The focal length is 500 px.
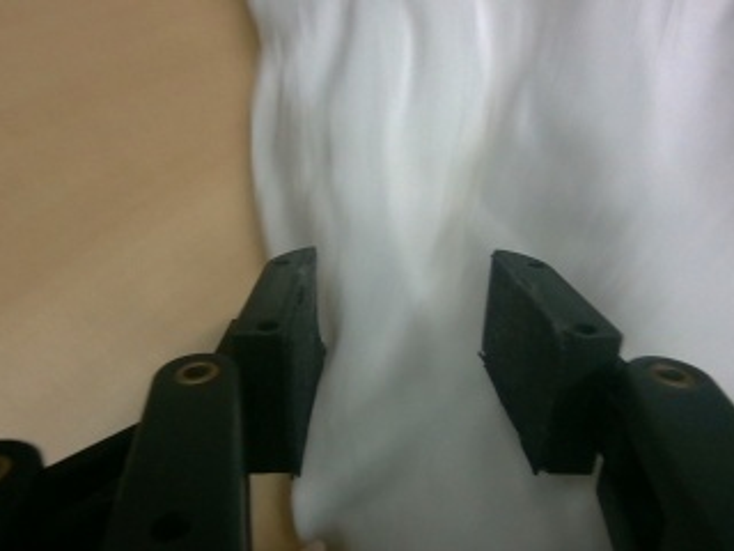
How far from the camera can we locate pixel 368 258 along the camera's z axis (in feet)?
0.40

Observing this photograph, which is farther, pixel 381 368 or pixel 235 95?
pixel 235 95

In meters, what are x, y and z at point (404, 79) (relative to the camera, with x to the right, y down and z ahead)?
(0.011, -0.058, 0.148)

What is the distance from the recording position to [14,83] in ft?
0.60

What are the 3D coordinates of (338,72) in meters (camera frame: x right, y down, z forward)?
(-0.009, -0.062, 0.152)

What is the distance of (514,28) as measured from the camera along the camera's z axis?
166mm

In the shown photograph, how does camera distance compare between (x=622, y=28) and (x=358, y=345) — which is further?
(x=622, y=28)

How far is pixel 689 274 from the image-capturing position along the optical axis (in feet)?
0.43

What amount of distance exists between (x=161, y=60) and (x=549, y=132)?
15.0 cm

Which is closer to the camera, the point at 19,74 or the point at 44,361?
the point at 44,361

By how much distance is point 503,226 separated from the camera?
5.53 inches

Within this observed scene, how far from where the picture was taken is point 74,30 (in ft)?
0.67

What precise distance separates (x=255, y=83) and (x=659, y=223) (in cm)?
14.2

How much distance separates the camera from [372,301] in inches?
4.66

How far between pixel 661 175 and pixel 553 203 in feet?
0.11

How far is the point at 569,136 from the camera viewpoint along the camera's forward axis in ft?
0.49

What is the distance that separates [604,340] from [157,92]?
17.9cm

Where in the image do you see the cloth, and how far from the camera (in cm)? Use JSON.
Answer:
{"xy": [411, 285], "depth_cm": 12.1}
